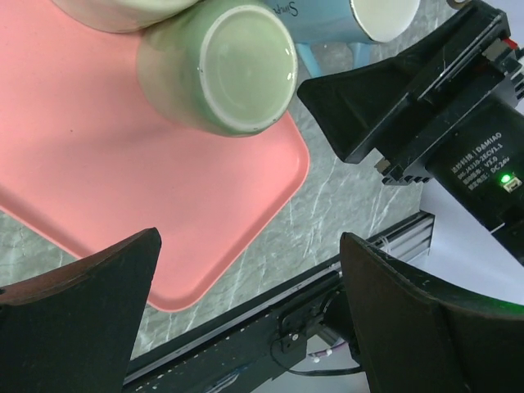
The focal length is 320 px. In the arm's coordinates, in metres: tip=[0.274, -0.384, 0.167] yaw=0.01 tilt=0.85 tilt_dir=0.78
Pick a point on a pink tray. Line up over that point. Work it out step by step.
Pink tray: pixel (97, 171)
Where the gripper would land: (139, 172)
Offset right in the picture ≈ -0.031 m
Offset up in the picture ≈ 0.006 m
Picture right, in the arm's axes = (cos(yaw), sin(yaw)) = (cos(0.01), sin(0.01)) = (1.000, 0.010)
Picture up, in the arm's axes = (-sin(yaw), cos(yaw)) = (-0.010, 1.000)
Move = offset right × picture right + offset up × picture up = -0.031 × (1.000, 0.010) + 0.006 × (-0.010, 1.000) = (-0.031, 0.006) m
Goal = tip + move = (0.274, -0.384) + (-0.031, 0.006) = (0.243, -0.378) m
Length of the move = √((-0.031)² + 0.006²) = 0.032 m
Lined up before the move (within 0.02 m)? 0.032 ≥ 0.02, so no
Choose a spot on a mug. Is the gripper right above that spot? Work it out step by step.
Mug: pixel (217, 65)
Where the gripper would land: (139, 172)
Offset right in the picture ≈ 0.021 m
Offset up in the picture ≈ 0.078 m
Picture right, in the arm's axes = (cos(yaw), sin(yaw)) = (cos(0.01), sin(0.01)) = (1.000, 0.010)
Picture up, in the arm's axes = (-sin(yaw), cos(yaw)) = (-0.010, 1.000)
Move = offset right × picture right + offset up × picture up = 0.021 × (1.000, 0.010) + 0.078 × (-0.010, 1.000) = (0.020, 0.078) m
Goal = tip + move = (0.274, -0.384) + (0.020, 0.078) = (0.294, -0.306) m
Length of the move = √(0.020² + 0.078²) = 0.081 m
Lined up (within 0.02 m)? 0.081 ≥ 0.02, so no
